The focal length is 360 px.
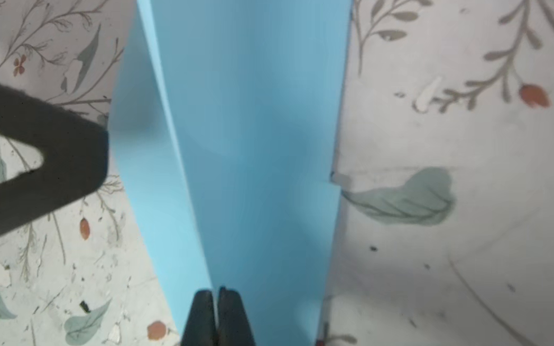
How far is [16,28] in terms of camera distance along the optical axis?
0.574 ft

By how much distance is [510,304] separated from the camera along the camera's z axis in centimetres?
9.6

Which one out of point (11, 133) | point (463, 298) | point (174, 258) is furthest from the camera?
point (174, 258)

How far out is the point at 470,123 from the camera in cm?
10.0

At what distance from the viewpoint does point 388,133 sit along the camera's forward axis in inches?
4.20

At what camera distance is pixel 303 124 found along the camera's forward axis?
0.369ft

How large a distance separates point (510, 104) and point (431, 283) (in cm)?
4.6

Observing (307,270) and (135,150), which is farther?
(135,150)

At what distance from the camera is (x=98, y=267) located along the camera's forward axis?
0.138m

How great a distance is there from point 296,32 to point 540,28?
6.2cm

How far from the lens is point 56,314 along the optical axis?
5.63 inches

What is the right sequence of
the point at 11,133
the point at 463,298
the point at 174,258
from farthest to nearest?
the point at 174,258
the point at 463,298
the point at 11,133

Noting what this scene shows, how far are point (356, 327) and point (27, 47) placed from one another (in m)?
0.197

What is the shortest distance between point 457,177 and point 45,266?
15.7 centimetres

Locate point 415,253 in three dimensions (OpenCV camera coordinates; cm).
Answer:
(3.4, 1.8, 10.3)

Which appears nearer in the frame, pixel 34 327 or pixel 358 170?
pixel 358 170

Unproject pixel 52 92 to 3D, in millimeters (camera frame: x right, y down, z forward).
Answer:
(-112, -37, 158)

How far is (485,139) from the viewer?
0.099 meters

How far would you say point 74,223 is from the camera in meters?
0.144

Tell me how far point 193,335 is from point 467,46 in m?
0.097

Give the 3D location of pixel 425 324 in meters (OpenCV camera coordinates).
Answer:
(0.035, 0.033, 0.101)

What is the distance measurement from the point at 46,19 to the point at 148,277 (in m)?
0.141

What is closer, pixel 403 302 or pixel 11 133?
pixel 11 133
